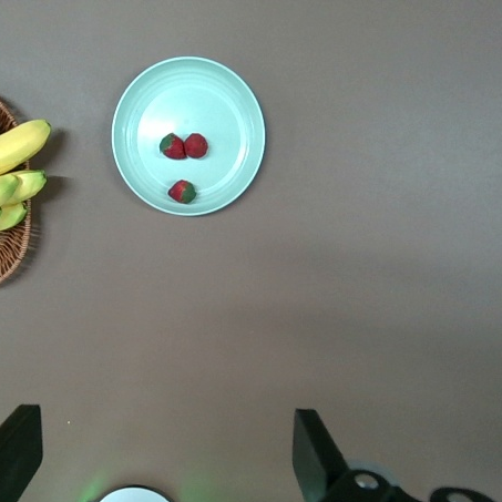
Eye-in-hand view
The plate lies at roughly 56 centimetres from the camera.
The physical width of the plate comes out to 20 centimetres.
